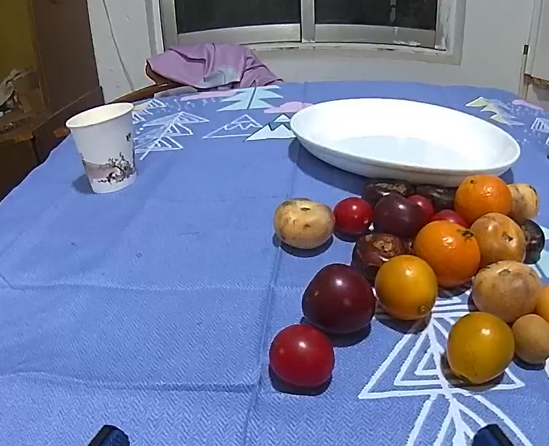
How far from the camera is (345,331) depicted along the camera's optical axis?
0.218 m

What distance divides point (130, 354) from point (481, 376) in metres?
0.194

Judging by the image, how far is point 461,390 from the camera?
0.186 meters

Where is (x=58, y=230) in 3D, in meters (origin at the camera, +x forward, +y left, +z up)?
(0.356, 0.204, 0.002)

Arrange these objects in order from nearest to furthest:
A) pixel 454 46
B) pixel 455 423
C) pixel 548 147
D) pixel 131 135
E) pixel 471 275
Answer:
pixel 455 423 → pixel 471 275 → pixel 131 135 → pixel 548 147 → pixel 454 46

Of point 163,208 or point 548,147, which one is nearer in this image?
point 163,208

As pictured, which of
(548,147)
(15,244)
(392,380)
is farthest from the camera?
(548,147)

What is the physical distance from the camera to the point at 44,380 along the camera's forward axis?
0.204m

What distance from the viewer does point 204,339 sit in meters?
0.230

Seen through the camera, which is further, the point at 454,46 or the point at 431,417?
the point at 454,46

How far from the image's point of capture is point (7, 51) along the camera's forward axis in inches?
41.39

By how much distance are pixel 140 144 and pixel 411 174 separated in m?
0.368

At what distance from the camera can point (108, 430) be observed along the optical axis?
91mm

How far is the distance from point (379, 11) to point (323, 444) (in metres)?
1.680

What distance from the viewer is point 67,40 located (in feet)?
3.927

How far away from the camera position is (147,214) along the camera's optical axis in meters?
0.367

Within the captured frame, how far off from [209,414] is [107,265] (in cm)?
16.5

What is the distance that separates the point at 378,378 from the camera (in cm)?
20.0

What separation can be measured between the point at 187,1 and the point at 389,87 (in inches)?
45.17

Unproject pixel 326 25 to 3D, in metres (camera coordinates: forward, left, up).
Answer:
(1.510, -0.188, 0.794)

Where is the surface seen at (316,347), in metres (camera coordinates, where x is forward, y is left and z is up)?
(0.193, -0.020, -0.060)

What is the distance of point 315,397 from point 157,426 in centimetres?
8.1

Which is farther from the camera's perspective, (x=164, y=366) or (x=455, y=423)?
(x=164, y=366)
